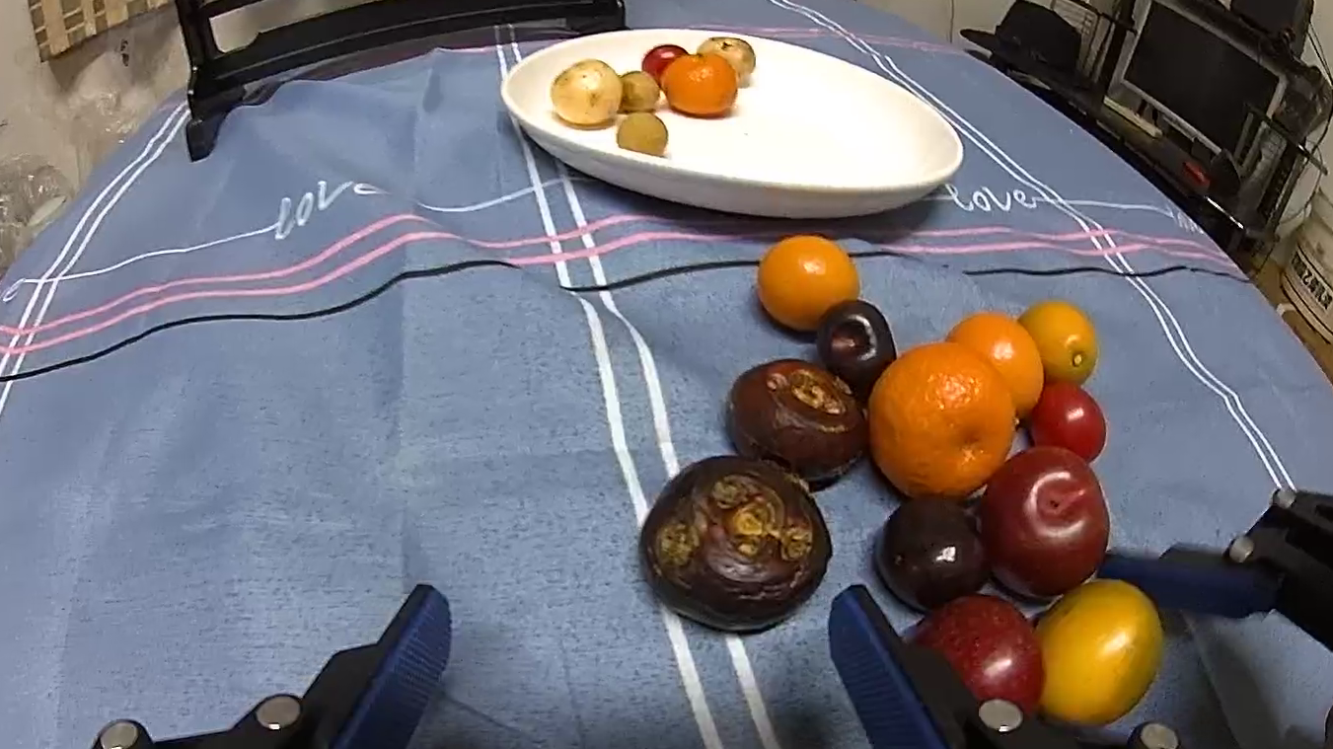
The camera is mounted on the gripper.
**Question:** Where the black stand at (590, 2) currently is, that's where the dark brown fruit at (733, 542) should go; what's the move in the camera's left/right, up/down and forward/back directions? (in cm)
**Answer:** left: 6.0 cm / up: 38.3 cm / forward: 28.2 cm

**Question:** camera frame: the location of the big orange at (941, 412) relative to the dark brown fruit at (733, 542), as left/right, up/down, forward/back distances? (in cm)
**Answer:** right: 5.9 cm / up: 3.0 cm / forward: 1.2 cm

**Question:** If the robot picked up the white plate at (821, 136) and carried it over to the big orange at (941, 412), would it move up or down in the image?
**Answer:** down

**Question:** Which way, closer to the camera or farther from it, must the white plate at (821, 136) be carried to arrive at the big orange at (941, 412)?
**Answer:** closer

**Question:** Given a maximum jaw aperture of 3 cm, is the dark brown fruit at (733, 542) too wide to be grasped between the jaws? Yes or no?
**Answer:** yes

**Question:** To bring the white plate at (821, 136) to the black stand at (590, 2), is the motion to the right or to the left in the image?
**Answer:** left

